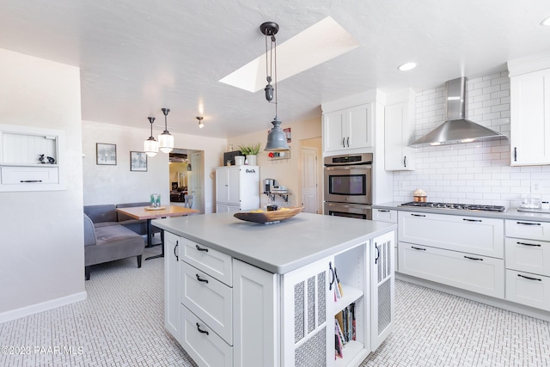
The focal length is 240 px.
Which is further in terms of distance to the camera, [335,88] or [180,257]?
[335,88]

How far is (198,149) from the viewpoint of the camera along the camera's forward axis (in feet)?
21.0

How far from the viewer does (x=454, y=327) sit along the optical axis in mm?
2033

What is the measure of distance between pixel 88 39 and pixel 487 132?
3.77 metres

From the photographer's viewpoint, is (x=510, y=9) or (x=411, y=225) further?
(x=411, y=225)

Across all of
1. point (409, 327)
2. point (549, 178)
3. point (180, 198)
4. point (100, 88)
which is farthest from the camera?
point (180, 198)

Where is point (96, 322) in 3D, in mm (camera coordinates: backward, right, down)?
(-2127, -1562, 1219)

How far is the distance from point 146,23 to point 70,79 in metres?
1.32

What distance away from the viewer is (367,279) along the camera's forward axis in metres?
1.55

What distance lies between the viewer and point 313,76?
8.95 ft

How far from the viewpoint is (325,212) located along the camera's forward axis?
370 centimetres

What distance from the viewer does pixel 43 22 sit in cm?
177

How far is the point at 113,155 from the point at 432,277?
19.5 ft

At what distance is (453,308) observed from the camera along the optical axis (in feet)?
7.79

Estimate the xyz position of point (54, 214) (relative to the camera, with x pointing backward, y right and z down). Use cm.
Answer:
(-238, -216, 30)

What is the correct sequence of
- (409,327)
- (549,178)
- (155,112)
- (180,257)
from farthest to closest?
(155,112) > (549,178) > (409,327) > (180,257)

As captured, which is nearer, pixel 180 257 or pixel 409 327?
pixel 180 257

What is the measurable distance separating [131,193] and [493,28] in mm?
6124

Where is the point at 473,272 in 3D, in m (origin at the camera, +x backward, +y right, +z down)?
(-2.44, 2.00, 0.89)

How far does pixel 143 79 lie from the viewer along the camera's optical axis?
9.02ft

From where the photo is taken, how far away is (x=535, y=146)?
234 centimetres

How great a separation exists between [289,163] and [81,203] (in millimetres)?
3576

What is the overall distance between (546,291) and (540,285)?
0.17ft
